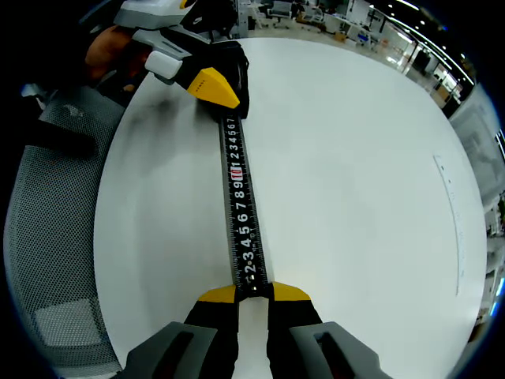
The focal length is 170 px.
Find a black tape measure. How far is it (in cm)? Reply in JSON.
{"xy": [248, 260], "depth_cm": 11.1}
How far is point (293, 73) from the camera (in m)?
0.215
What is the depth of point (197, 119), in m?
0.179
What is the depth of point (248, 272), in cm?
10.8
